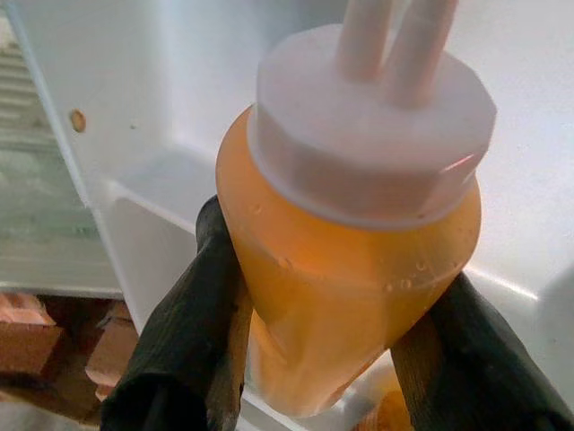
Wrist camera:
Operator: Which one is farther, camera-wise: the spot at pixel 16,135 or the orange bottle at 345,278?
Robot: The spot at pixel 16,135
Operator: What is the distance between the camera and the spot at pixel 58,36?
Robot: 7.0 in
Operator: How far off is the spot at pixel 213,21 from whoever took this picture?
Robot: 7.5 in
